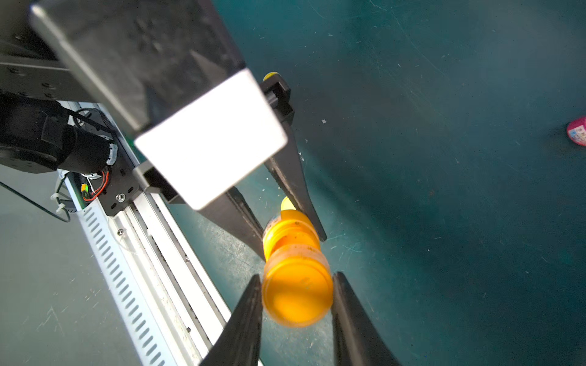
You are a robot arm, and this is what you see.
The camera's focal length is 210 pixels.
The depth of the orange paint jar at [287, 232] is 110 mm.
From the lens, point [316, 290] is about 87 mm away.
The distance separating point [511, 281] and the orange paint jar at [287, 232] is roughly 287 mm.
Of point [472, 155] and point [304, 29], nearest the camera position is point [472, 155].
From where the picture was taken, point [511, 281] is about 230 mm away.
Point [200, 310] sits 278 mm from the camera.
